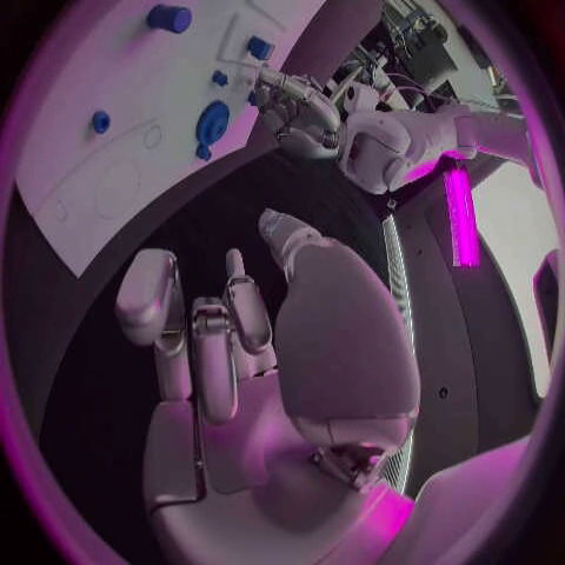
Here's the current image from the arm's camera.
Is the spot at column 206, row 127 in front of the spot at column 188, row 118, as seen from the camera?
no
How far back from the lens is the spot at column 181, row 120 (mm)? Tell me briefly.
Estimated at 140 millimetres.
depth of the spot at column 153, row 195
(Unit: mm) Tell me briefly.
Around 183 millimetres.
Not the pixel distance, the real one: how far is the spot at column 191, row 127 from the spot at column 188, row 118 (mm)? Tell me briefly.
16 millimetres or so.
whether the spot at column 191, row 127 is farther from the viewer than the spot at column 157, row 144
yes
